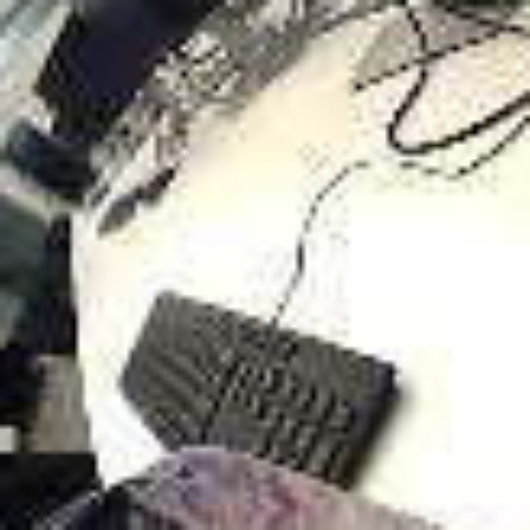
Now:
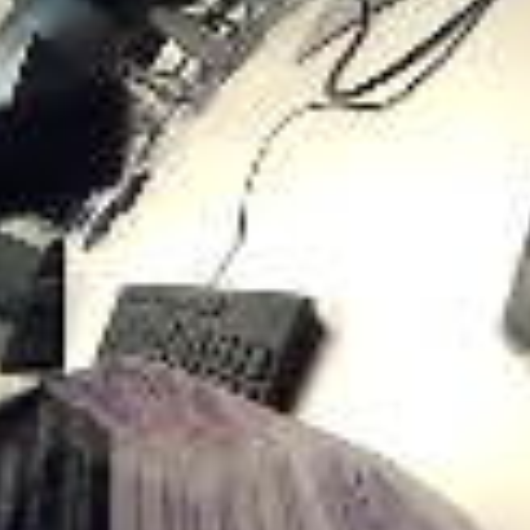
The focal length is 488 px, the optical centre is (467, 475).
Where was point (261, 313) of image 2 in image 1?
[342, 370]
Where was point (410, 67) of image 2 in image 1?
[476, 138]
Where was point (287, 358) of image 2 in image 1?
[368, 418]
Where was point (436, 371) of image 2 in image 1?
[508, 452]
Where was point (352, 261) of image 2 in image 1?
[423, 330]
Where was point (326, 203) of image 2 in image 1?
[392, 262]
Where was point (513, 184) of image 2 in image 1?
out of view
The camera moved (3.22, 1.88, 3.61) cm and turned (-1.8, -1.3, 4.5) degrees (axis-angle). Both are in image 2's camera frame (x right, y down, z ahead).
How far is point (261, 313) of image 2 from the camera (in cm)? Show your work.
Match in image 1: (342, 370)
Lens distortion: too large to triangulate
Estimated depth ≈ 22.2 cm
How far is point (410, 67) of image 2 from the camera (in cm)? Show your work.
Match in image 1: (476, 138)
Lens distortion: too large to triangulate
Estimated depth ≈ 27.3 cm
